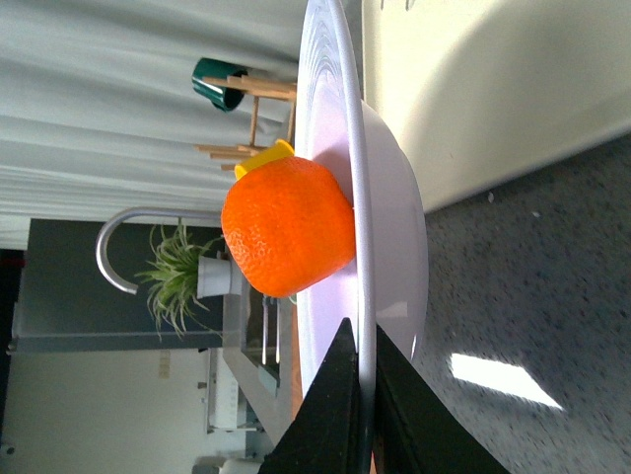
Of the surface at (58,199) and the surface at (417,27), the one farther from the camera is the surface at (58,199).
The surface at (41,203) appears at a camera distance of 138.1 centimeters.
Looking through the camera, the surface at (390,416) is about 7.1 centimeters away.
